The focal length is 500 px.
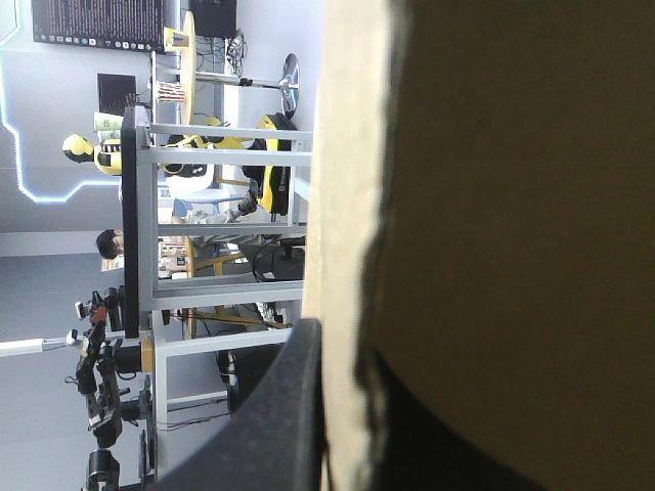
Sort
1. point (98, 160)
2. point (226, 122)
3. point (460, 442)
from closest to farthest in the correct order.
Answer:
point (460, 442) < point (98, 160) < point (226, 122)

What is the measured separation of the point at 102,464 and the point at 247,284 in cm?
94.1

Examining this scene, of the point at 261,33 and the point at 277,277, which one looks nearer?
the point at 277,277

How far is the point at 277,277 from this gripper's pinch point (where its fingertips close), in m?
2.150

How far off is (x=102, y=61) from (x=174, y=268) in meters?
2.897

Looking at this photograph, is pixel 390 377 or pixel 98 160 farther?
pixel 98 160

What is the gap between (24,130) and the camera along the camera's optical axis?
5.197 meters

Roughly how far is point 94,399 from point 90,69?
4.232m

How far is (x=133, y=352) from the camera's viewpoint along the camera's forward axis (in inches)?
77.40

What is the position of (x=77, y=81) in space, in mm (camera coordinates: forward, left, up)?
(5220, 2513, 1424)

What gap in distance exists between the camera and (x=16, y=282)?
192.50 inches

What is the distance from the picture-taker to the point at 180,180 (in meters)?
4.354

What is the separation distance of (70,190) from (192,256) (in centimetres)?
274.2

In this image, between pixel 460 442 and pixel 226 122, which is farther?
pixel 226 122

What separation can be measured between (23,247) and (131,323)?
431.8 centimetres

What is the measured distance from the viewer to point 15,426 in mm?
3263

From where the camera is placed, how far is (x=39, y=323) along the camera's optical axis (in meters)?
4.352

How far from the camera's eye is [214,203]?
166.95 inches

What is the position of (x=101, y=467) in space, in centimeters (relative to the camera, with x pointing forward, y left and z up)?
(208.9, 90.4, -101.4)

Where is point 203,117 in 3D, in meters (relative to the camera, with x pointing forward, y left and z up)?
(5.074, 1.202, 1.035)

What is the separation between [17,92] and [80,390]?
13.998ft

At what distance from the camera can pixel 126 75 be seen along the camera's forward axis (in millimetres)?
5330

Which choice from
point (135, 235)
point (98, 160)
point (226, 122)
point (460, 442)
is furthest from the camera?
point (226, 122)

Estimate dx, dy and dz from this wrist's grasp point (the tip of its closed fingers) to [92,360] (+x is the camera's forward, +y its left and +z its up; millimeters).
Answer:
(1786, 862, -493)

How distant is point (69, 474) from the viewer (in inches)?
117.40

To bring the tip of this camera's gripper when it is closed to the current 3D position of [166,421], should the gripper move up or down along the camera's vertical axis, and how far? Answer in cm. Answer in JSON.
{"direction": "down", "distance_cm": 77.0}

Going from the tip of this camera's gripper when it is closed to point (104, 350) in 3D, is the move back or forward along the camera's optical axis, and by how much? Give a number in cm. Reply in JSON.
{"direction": "forward", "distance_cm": 181.5}
